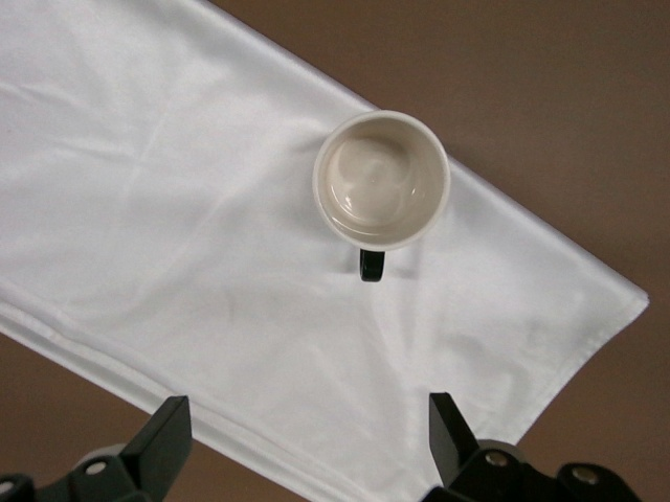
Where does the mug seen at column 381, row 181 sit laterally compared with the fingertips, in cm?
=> Estimate: 5 cm to the right.
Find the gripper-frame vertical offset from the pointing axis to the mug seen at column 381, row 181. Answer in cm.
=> Go 10 cm up.
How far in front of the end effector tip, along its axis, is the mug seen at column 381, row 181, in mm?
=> The mug seen at column 381, row 181: 206 mm.
